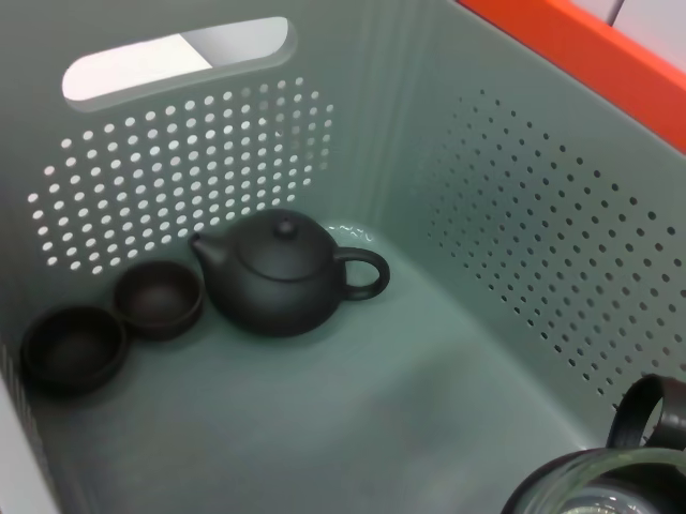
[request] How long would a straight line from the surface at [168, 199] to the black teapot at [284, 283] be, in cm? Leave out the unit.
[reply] 7.7
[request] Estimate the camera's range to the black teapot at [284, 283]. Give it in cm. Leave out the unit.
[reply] 35.2
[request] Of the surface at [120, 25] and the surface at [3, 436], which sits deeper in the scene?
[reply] surface at [120, 25]
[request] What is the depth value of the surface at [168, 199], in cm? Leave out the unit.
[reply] 35.1
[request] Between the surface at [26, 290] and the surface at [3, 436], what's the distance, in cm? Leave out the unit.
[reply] 18.5
